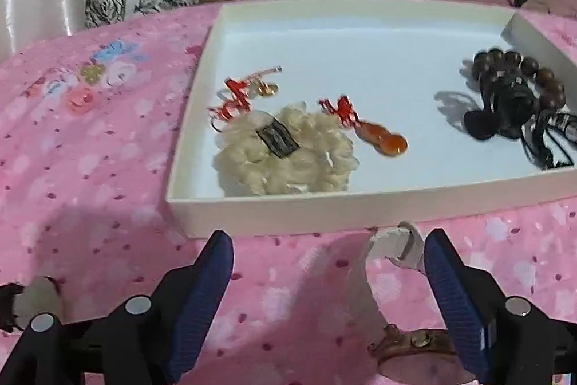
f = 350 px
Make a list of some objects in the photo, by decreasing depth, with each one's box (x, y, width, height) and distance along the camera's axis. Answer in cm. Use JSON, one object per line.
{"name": "brown bead bracelet", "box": [471, 48, 95, 63], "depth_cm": 25.6}
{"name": "red string charm", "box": [208, 78, 43, 45], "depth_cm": 24.9}
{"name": "red string charm", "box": [318, 95, 41, 33], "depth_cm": 23.8}
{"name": "orange gourd pendant", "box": [319, 96, 89, 61], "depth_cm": 22.4}
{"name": "black hair tie", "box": [463, 69, 74, 71], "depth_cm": 21.6}
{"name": "cream scrunchie", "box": [215, 103, 144, 92], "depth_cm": 19.8}

